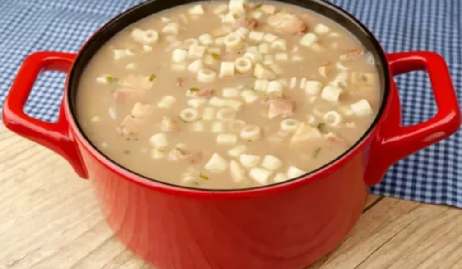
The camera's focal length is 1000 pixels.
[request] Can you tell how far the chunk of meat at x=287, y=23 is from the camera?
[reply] 29.0 inches
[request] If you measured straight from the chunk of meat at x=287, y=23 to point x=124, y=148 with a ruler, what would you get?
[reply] 6.7 inches
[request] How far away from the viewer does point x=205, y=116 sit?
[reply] 26.4 inches
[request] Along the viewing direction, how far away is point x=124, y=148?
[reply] 25.5 inches
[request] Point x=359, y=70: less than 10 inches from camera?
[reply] No
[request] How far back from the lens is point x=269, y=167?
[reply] 24.9 inches
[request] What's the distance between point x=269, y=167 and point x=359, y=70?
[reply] 4.5 inches
